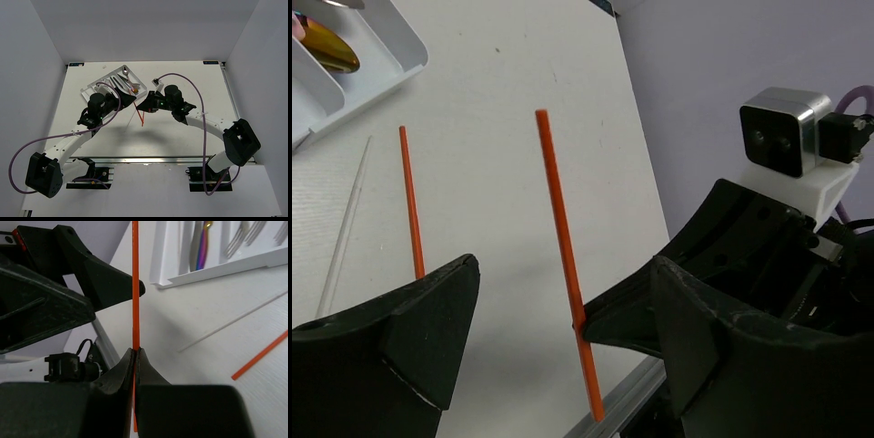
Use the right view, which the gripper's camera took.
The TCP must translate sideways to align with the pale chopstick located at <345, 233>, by 17.6 centimeters left.
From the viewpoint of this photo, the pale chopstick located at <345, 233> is 27.7 centimeters away.
